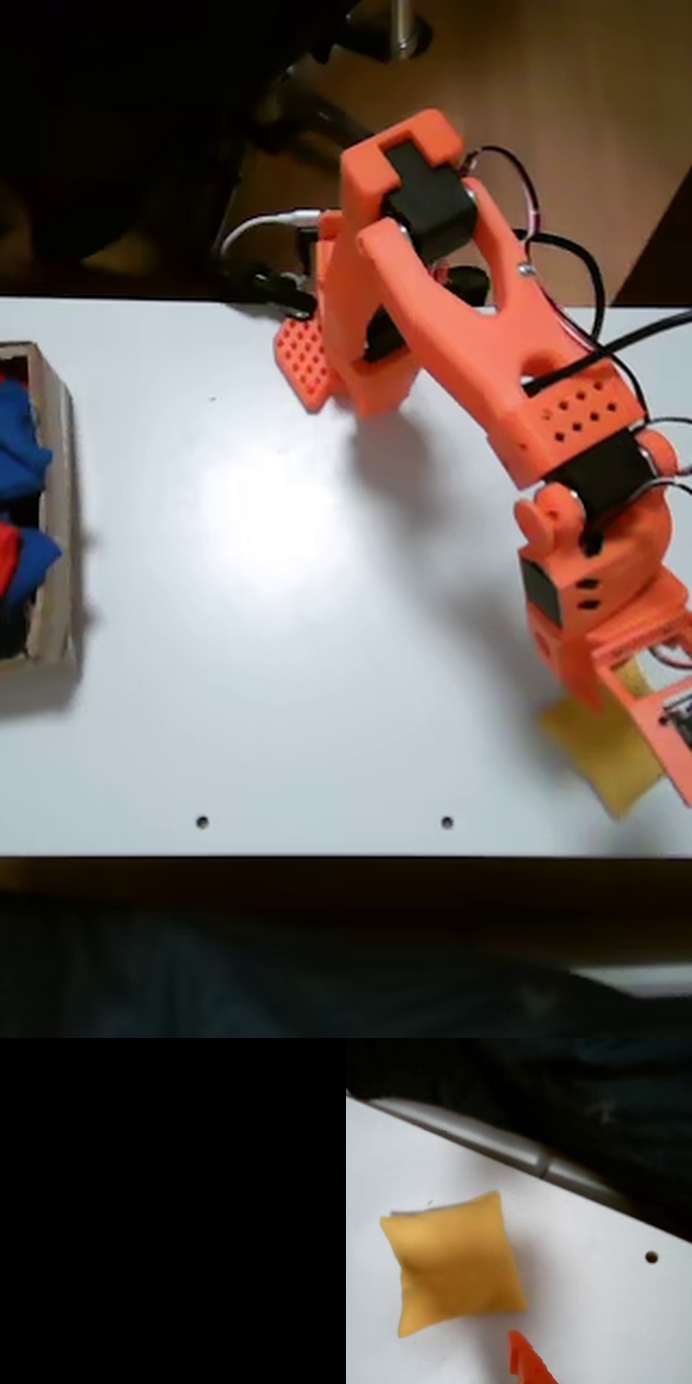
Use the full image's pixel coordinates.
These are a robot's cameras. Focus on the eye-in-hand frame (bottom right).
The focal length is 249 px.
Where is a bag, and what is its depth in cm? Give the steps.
Pixel: (454, 1262)
Endpoints: (401, 1274), (511, 1250)
Apparent span = sqrt((511 - 401)**2 + (1274 - 1250)**2) = 113 px
Real span ~ 8.1 cm
Depth = focal length * real span / apparent span = 249 * 8.1 / 113 = 17.8 cm
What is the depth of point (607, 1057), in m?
0.225
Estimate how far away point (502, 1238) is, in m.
0.186
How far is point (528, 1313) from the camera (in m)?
0.181
